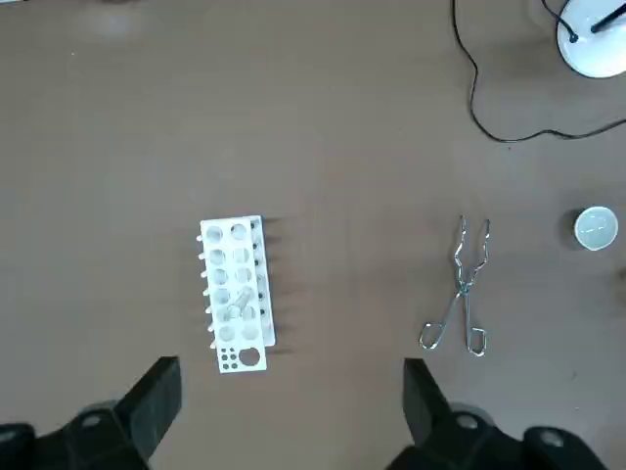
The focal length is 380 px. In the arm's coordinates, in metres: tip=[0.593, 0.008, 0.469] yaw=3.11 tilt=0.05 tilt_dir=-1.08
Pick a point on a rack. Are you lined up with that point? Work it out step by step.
Rack: pixel (236, 294)
Spot straight below the gripper: (321, 246)
Error right in the picture: about -0.118 m
Error up in the picture: about -0.059 m
Picture right, in the arm's axes = (cos(yaw), sin(yaw)) = (cos(3.11), sin(3.11)) = (-1.000, 0.032)
Picture up, in the arm's axes = (-sin(yaw), cos(yaw)) = (-0.032, -1.000)
Move = error right * picture right + error up * picture up = -0.118 * (-1.000, 0.032) + (-0.059) * (-0.032, -1.000) = (0.120, 0.055) m
Target = tip + move = (0.593, 0.008) + (0.120, 0.055) = (0.713, 0.063) m
Distance to move = sqrt(0.120^2 + 0.055^2) = 0.132 m
Lined up (within 0.02 m)? 0.132 >= 0.02, so no
